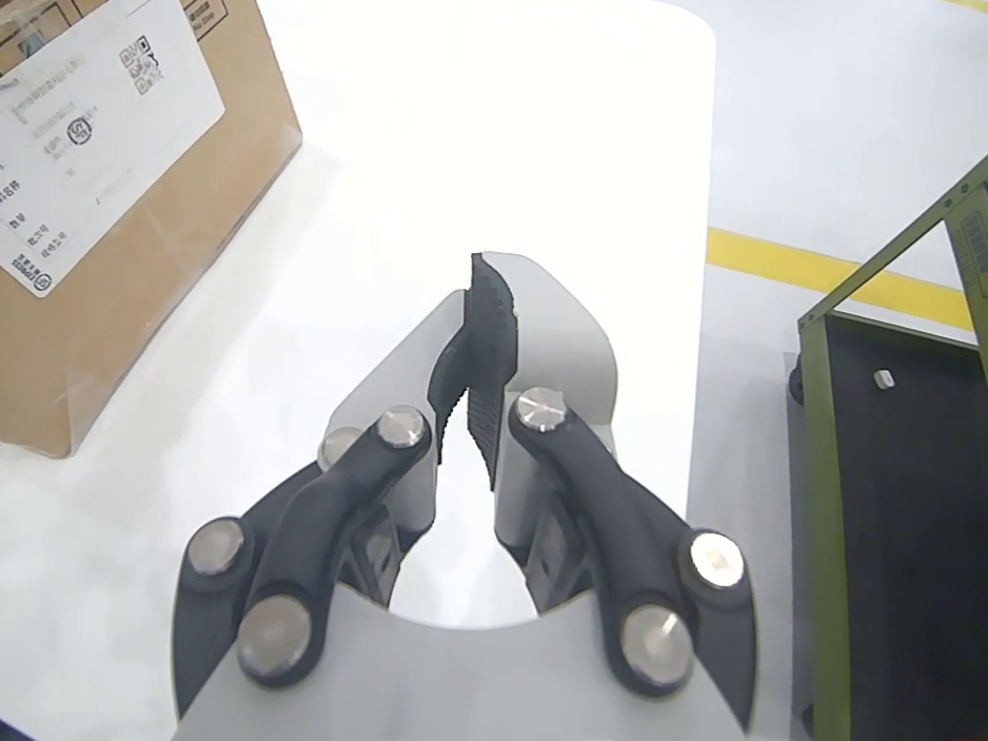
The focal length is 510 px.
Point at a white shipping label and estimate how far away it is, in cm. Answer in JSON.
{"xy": [44, 160], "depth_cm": 18.8}
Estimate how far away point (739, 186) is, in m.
1.154
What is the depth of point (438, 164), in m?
0.342
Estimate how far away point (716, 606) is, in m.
0.064
